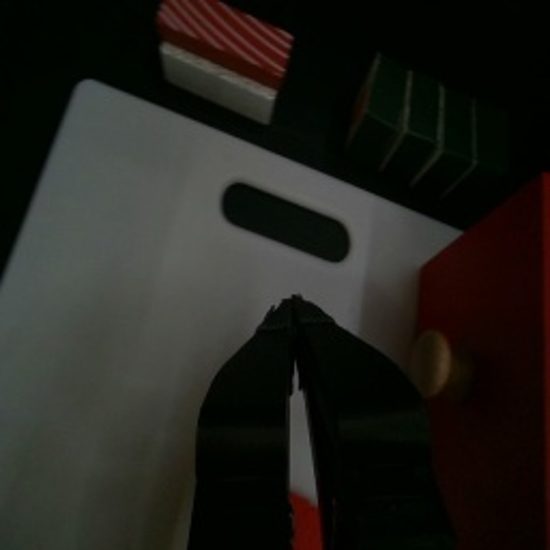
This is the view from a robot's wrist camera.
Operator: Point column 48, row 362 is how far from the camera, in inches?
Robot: 7 in.
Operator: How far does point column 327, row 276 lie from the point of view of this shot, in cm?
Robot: 22 cm.
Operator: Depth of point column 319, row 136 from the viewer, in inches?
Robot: 10 in.
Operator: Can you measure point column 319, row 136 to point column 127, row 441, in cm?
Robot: 19 cm.
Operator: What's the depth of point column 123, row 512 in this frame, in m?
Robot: 0.17 m.
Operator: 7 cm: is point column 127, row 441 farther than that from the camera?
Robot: Yes.
